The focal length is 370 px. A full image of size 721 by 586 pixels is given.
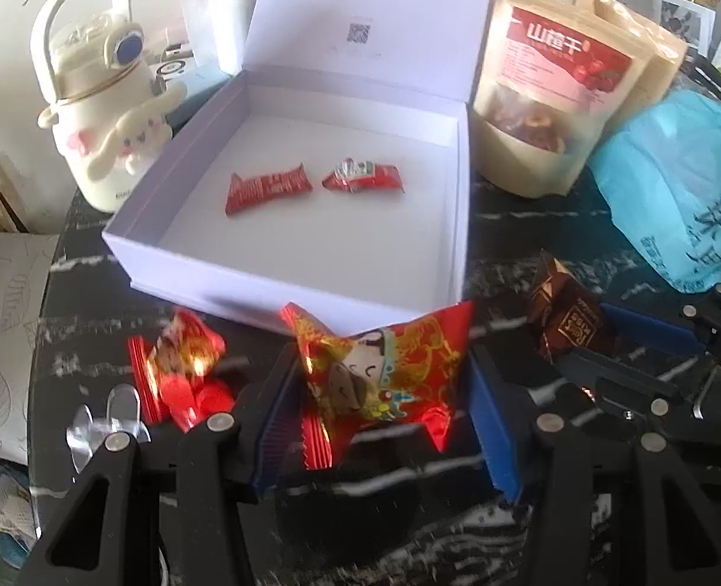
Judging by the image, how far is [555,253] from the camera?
28.3 centimetres

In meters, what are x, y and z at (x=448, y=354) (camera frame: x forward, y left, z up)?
(0.107, -0.026, -0.019)

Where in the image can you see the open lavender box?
(304, 287)

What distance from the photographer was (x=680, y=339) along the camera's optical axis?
0.365ft

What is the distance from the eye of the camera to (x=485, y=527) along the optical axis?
0.580 feet

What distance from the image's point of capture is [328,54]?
285mm

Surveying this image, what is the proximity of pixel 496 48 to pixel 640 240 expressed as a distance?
227 mm

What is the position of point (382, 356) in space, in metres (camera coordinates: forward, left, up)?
(0.102, -0.006, -0.018)

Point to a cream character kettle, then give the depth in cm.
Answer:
[101,108], 18.3 cm

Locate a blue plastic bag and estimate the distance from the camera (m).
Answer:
(697,185), 0.190 m

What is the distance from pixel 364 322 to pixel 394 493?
0.10m

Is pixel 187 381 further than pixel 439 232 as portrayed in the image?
No

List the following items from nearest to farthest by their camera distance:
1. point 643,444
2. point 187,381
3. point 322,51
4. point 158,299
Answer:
point 643,444 → point 187,381 → point 158,299 → point 322,51

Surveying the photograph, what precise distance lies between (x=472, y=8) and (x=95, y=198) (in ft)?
1.22

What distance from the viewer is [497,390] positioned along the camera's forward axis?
3.62 inches

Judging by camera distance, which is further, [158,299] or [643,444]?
[158,299]

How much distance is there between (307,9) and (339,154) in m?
0.15

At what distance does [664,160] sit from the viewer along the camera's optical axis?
21.4 centimetres

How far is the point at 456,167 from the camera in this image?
27.5 cm

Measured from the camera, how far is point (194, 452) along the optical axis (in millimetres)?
70
